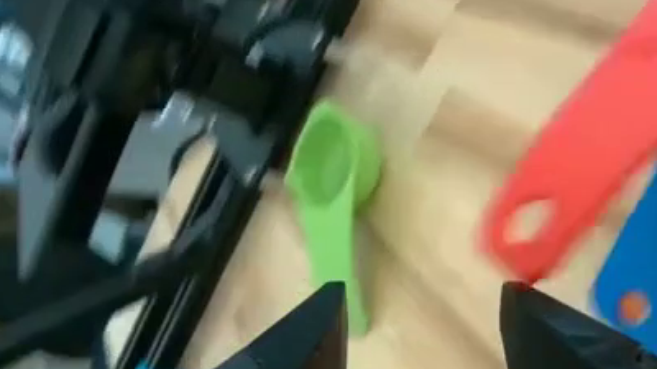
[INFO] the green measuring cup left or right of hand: Left
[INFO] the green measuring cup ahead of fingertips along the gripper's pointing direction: 21.4 centimetres
